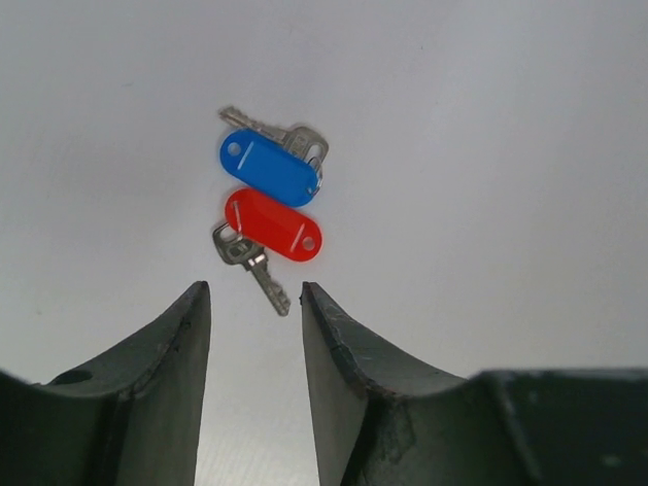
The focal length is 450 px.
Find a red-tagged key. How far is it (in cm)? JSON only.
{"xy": [262, 218], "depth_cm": 20.5}
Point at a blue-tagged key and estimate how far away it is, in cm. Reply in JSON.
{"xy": [256, 161], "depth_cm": 20.4}
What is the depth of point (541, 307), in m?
0.226
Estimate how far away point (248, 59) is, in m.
0.206
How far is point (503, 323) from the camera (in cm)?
22.4
